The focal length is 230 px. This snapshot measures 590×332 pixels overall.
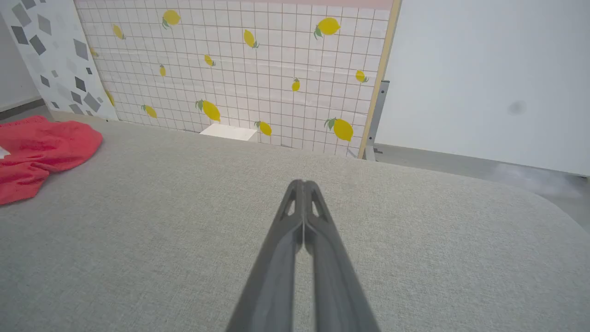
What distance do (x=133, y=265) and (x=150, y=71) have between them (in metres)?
1.045

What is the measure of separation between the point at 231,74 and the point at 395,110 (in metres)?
0.727

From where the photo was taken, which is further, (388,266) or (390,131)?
(390,131)

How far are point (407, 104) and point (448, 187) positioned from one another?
2.373ft

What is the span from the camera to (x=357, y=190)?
357 mm

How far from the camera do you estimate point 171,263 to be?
0.239 metres

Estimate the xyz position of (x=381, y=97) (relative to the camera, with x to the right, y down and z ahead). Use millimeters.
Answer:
(378, -293, 994)

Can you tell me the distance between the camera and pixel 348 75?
818 millimetres

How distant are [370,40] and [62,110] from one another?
5.606 ft

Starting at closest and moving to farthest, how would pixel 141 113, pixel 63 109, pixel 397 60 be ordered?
pixel 397 60 < pixel 141 113 < pixel 63 109

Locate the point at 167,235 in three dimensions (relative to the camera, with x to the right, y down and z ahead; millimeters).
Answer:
(-151, 84, 266)

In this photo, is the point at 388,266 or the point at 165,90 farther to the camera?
the point at 165,90

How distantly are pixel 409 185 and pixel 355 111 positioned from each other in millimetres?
555

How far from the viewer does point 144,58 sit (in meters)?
0.974

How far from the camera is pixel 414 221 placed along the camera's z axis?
307 mm

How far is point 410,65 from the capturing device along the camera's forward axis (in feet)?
3.007

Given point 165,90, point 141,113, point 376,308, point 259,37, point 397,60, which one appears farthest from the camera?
point 141,113

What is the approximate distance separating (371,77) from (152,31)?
881 mm

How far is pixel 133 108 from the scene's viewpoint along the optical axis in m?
1.144

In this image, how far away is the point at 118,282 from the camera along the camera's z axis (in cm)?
22.0

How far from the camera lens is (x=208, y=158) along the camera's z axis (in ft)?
1.352

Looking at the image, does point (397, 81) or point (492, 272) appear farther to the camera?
point (397, 81)

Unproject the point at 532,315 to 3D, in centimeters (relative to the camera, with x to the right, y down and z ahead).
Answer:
(23.3, 14.8, 20.9)
